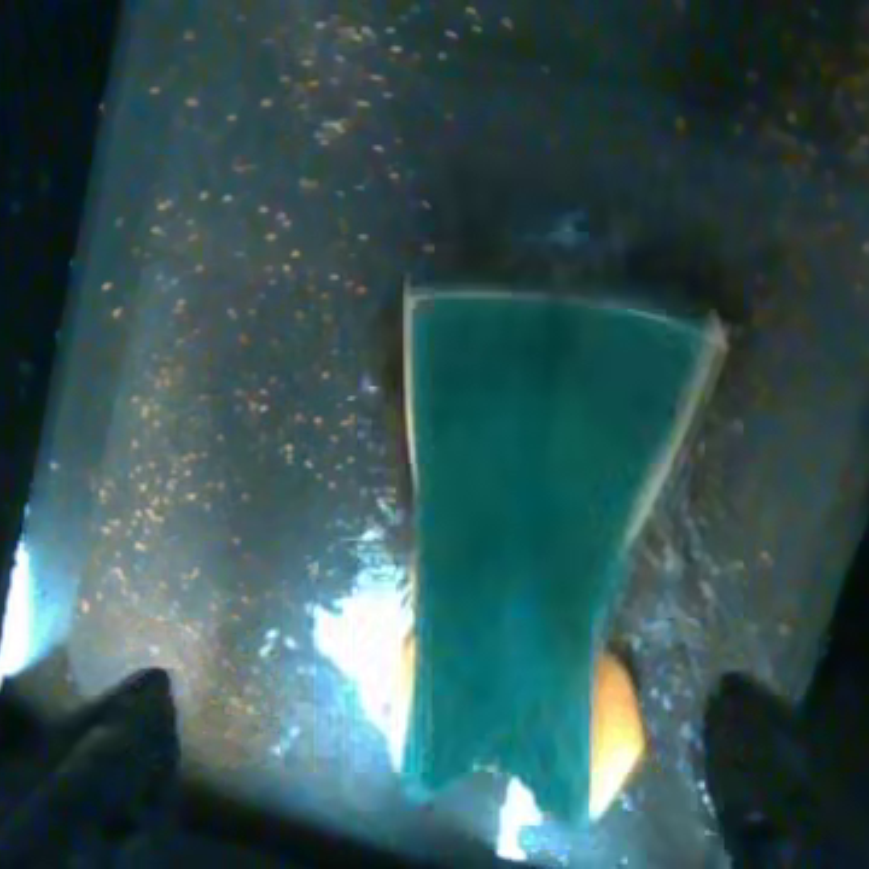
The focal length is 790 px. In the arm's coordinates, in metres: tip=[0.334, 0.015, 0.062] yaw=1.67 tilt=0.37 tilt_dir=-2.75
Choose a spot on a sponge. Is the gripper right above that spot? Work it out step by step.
Sponge: pixel (544, 505)
Spot straight below the gripper: (473, 563)
Gap right in the image: about 0.014 m
Gap up in the image: about 0.019 m
Image right, in the arm's axes = (cos(yaw), sin(yaw)) = (cos(1.67), sin(1.67)) = (-0.099, 0.995)
Image up, in the arm's axes = (-sin(yaw), cos(yaw)) = (-0.995, -0.099)
Move = gap right * image right + gap up * image up = 0.014 * (-0.099, 0.995) + 0.019 * (-0.995, -0.099) = (-0.020, 0.012) m
New position = tip + move = (0.334, 0.015) + (-0.020, 0.012) = (0.314, 0.027) m
Distance to move = sqrt((-0.020)^2 + 0.012^2) = 0.023 m
Lined up (within 0.02 m)? 0.023 >= 0.02, so no
